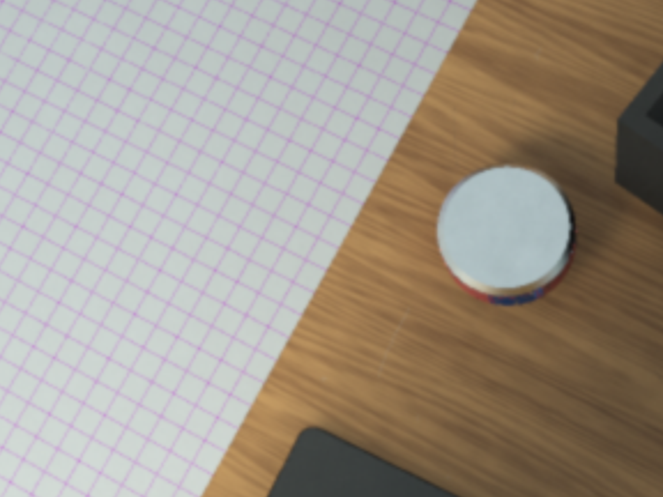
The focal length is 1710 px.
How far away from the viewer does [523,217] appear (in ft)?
3.436

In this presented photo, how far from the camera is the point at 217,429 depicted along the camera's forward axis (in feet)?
6.535

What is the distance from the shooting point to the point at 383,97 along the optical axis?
206.9cm

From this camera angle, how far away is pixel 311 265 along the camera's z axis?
2027mm
